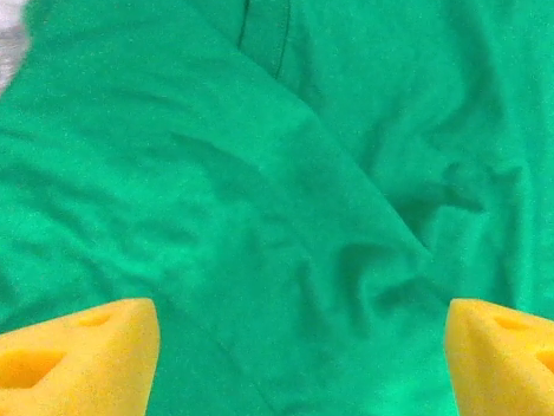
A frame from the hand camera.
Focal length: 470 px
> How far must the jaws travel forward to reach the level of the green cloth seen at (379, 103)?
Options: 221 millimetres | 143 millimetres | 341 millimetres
143 millimetres
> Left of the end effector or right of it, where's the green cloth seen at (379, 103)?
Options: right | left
right
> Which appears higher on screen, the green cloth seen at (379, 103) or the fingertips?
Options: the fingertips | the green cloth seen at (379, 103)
the green cloth seen at (379, 103)
